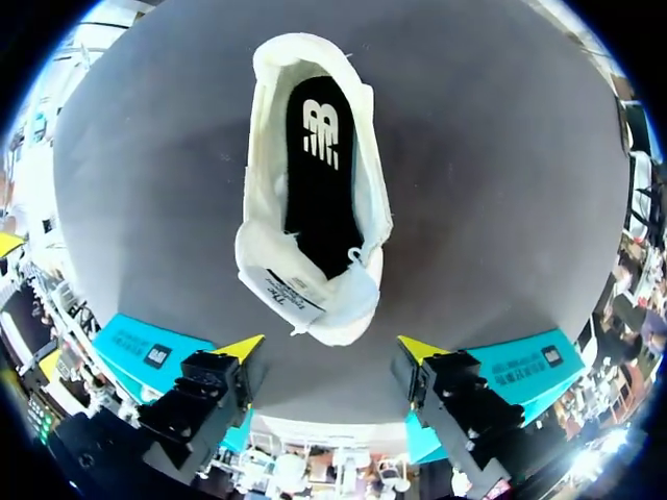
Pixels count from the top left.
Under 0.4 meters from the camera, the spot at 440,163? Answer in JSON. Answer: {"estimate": true}
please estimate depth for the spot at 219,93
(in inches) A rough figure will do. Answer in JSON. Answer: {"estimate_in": 7}
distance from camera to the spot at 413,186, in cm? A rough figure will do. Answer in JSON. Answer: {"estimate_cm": 21}
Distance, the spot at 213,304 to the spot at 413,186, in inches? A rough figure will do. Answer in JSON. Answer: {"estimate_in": 12}
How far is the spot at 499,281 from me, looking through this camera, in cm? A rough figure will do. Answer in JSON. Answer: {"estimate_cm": 25}
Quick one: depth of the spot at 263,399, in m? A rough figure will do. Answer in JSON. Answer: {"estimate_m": 0.43}
